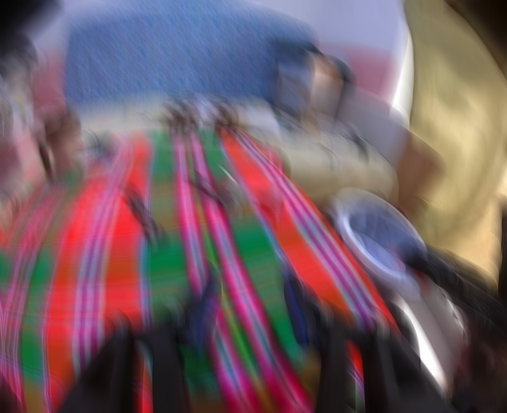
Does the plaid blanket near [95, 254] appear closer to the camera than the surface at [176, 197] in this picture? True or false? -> true
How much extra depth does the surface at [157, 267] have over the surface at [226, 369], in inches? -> around 2.4 inches
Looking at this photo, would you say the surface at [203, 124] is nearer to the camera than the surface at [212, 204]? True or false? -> false
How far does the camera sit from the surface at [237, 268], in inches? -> around 8.1 inches
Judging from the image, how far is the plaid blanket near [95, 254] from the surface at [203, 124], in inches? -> around 26.4 inches
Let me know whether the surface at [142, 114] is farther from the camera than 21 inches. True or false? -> true
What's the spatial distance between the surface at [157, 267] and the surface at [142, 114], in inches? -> around 42.3 inches
